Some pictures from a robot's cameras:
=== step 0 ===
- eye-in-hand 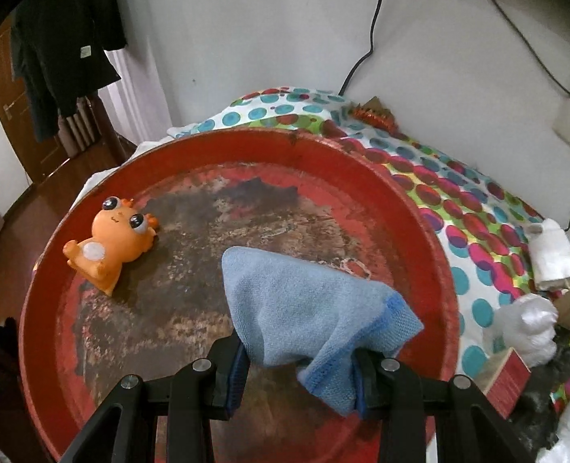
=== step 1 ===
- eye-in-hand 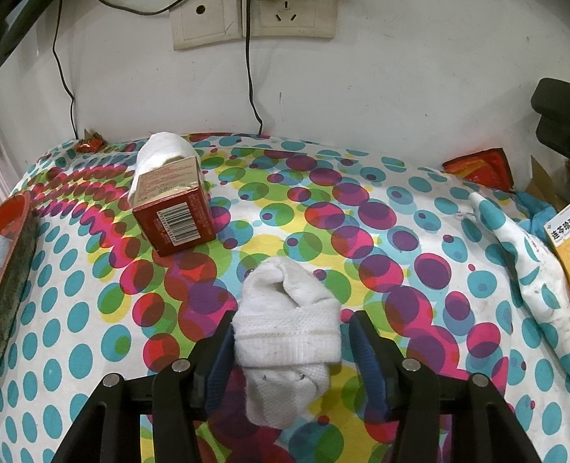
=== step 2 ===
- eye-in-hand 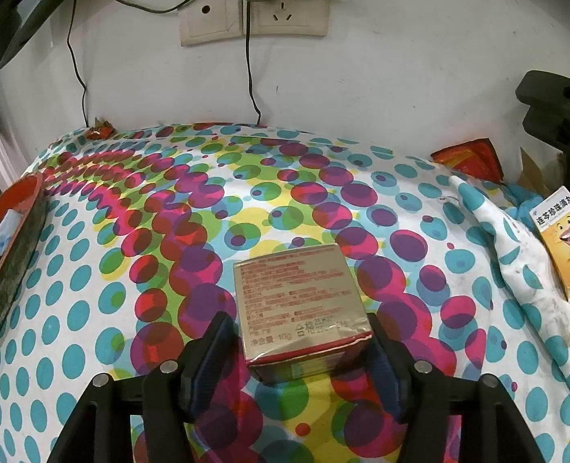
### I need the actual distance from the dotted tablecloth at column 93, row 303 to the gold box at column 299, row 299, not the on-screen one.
14.5 centimeters.

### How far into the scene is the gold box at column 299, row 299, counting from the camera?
8.4 centimeters.

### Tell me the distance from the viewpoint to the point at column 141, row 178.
22.0 centimeters.

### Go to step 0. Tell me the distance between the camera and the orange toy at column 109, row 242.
15.0 centimeters.

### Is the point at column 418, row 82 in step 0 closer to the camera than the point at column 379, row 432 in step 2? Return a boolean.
False

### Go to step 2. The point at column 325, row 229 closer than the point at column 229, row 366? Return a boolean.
False

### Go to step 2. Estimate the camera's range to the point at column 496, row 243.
12.6 centimeters.

